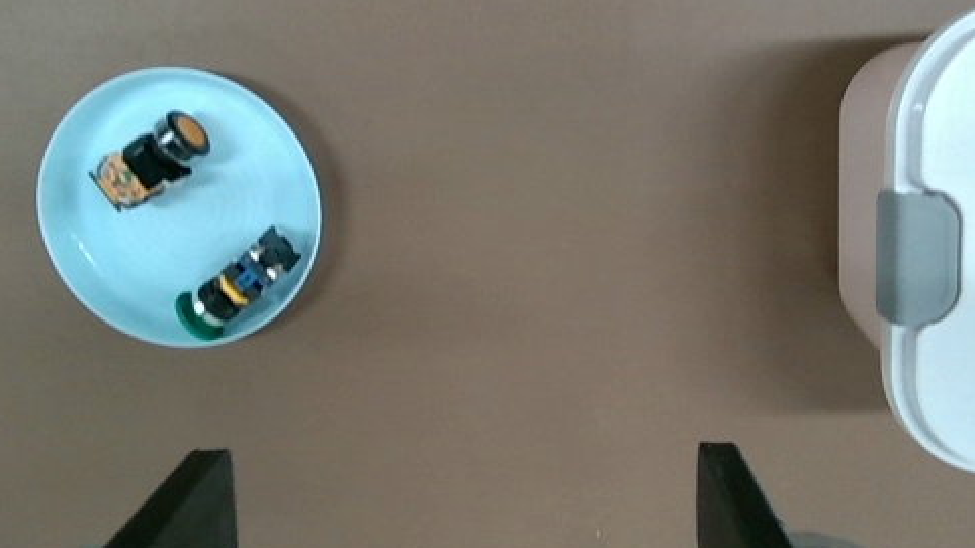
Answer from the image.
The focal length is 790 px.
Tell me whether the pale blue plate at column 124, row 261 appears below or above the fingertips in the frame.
above

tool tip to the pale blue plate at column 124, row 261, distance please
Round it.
44 cm

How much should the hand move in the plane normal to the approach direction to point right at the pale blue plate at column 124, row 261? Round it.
26 cm to the left; 4 cm down

